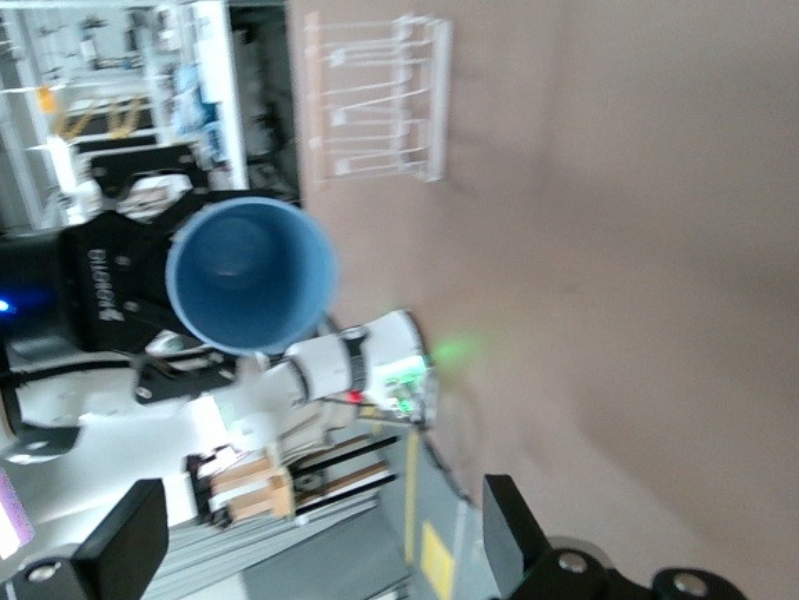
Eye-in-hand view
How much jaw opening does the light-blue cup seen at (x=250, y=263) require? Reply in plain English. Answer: In reality, the light-blue cup seen at (x=250, y=263) is 2.8 inches wide.
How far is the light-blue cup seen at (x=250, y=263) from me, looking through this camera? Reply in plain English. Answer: The estimated depth of the light-blue cup seen at (x=250, y=263) from the camera is 10.2 inches.
